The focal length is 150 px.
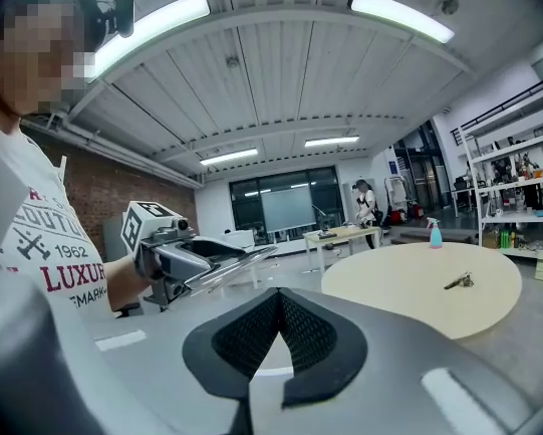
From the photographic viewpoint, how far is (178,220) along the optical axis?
0.231 m

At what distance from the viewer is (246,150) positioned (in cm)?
276.1

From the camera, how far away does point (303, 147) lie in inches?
142.62

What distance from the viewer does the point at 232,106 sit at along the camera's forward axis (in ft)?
6.347

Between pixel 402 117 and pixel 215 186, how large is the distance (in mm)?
5285

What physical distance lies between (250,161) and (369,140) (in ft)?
11.189

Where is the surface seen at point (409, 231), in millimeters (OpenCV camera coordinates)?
(3553, 422, 3087)

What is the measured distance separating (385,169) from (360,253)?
4.756 meters

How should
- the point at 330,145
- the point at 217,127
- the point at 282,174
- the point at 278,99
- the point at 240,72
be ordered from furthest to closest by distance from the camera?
the point at 282,174 > the point at 330,145 > the point at 217,127 > the point at 278,99 > the point at 240,72

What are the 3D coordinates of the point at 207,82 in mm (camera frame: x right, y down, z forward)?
(-814, -1627, 1391)

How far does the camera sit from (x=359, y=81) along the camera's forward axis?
4.959 ft

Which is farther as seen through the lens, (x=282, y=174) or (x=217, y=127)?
(x=282, y=174)

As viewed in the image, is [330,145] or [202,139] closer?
[202,139]

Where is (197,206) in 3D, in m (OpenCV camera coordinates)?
(-2.316, -0.323, 4.484)

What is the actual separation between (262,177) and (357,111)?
3.115 meters

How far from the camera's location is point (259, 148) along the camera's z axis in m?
3.401

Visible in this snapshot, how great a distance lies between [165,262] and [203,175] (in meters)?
4.753

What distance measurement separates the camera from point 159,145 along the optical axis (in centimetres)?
241.6

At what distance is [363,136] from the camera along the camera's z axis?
10.351 ft

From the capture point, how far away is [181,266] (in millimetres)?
162

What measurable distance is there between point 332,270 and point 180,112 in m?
2.694

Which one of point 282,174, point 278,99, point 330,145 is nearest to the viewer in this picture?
point 278,99

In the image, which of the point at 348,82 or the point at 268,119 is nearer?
the point at 348,82
